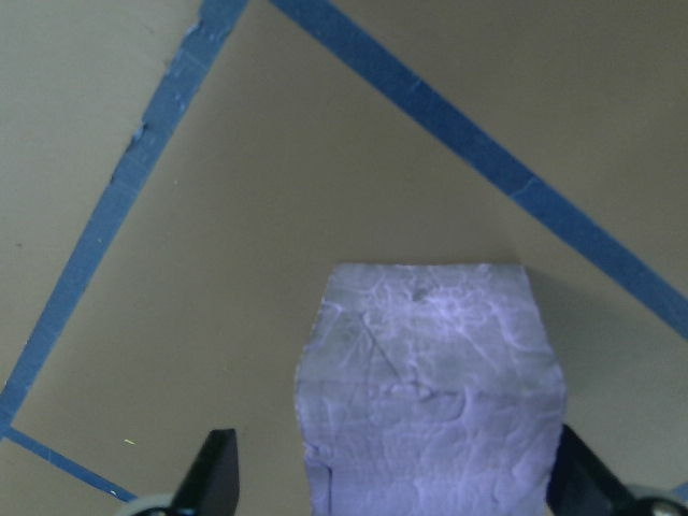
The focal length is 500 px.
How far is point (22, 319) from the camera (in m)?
0.20
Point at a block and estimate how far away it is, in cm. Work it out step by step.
Position in the image: (430, 388)
Edge pixels: (296, 390), (565, 390)
Size in pixels = 565 − 296 = 269 px
Physical size ≈ 6.2 cm
Distance from the camera = focal length × physical size / size in pixels = 500 × 6.2 / 269 = 11.5 cm
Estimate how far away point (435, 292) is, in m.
0.15
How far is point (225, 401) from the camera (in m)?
0.21
